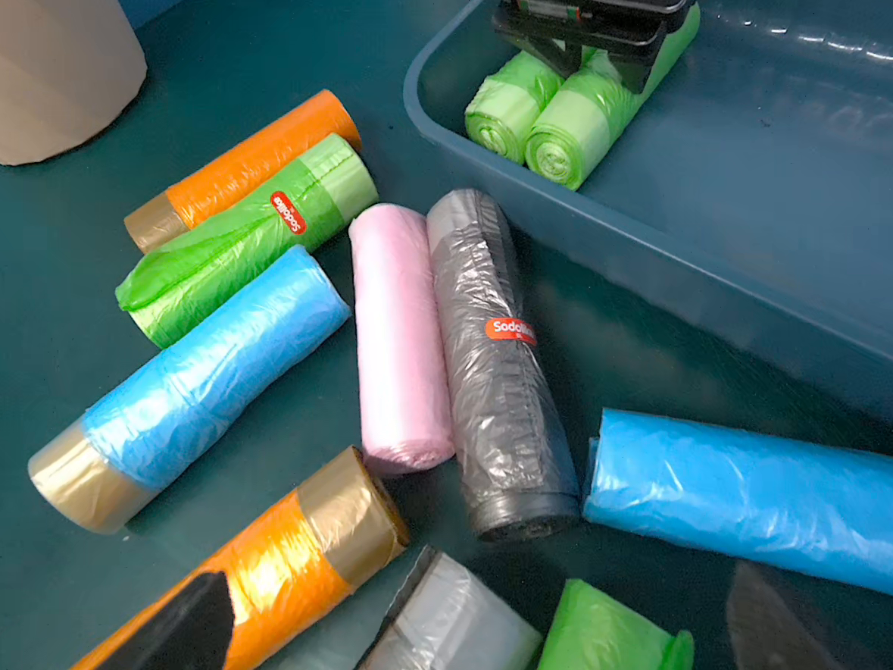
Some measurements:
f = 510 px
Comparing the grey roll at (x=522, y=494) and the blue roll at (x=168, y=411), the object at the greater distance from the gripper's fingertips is the blue roll.
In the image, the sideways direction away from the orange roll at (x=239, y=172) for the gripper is right.
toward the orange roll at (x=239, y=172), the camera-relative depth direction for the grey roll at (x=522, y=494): farther
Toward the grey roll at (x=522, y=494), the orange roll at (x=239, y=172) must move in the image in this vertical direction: down.
